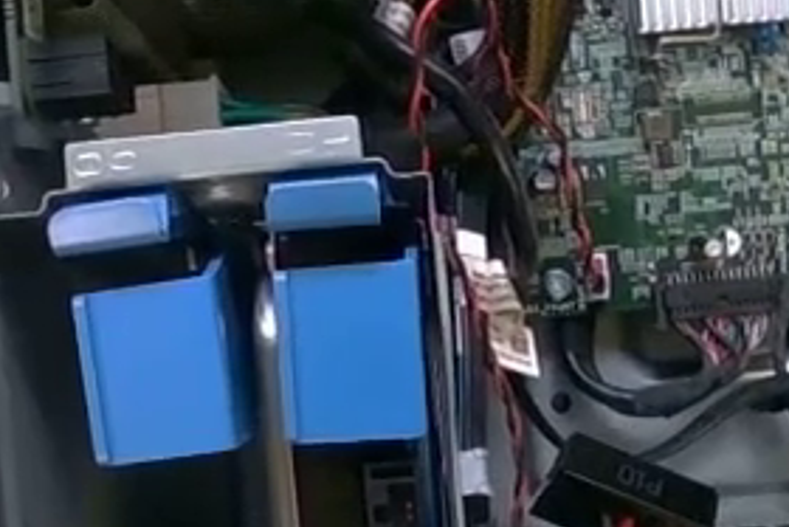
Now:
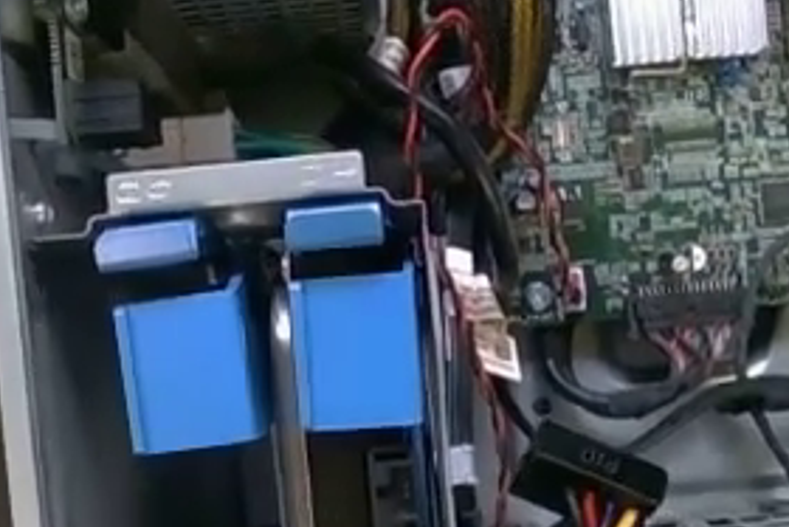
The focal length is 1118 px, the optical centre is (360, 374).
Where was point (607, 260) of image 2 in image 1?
[632, 245]
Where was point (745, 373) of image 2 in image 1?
[784, 367]
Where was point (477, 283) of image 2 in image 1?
[491, 269]
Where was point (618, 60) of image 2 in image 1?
[645, 26]
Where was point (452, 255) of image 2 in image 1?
[463, 238]
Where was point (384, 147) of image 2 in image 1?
[389, 121]
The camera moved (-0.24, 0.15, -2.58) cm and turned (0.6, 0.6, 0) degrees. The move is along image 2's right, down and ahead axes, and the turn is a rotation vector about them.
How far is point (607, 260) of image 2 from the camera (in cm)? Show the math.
Match in image 1: (632, 245)
Lens distortion: small
With the camera's turn undone = (632, 245) rotated by (-0.6, -0.6, 0) degrees = (619, 257)
Disparity in x = 619 − 607 = 12 px
Pixels from centre = 619 − 360 = 259 px
Depth = (focal length × move right − pixels from centre × move ahead) ÷ disparity = (1118 × (-0.24) − 259 × (-2.58)) ÷ 12 = (-268.32 − (-668.22)) ÷ 12 = 399.9 ÷ 12 = 33.3 cm
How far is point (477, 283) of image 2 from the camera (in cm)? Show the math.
Match in image 1: (491, 269)
Lens distortion: small
With the camera's turn undone = (491, 269) rotated by (-0.6, -0.6, 0) degrees = (479, 281)
Disparity in x = 479 − 477 = 2 px, too small to triangulate
Depth by eye ≈ 28.2 cm
